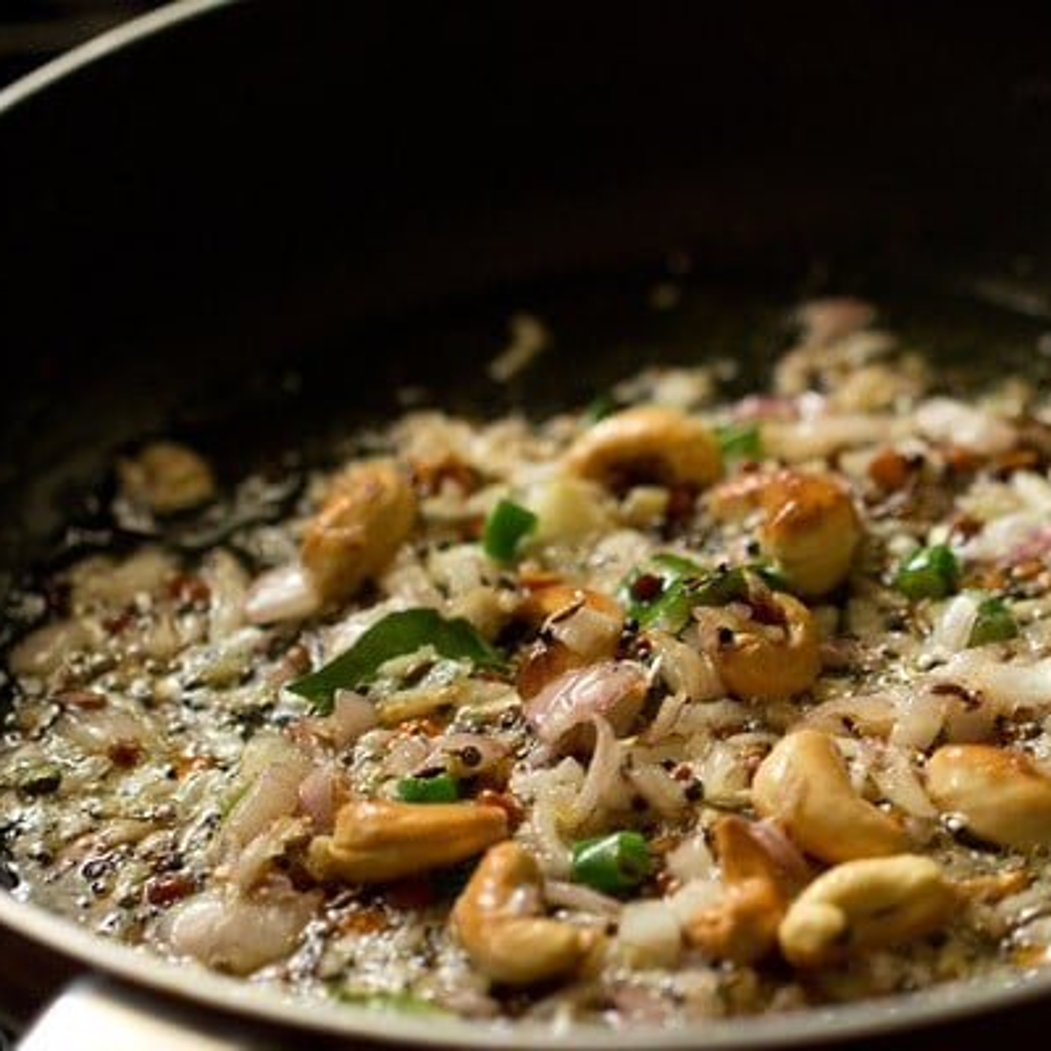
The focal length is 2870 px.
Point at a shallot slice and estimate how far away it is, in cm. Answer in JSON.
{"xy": [587, 700], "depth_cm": 34.9}
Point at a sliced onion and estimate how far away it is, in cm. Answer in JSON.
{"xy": [1031, 679], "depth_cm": 35.7}
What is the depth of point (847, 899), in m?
0.319
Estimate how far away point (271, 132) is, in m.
0.440
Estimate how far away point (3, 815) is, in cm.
35.8
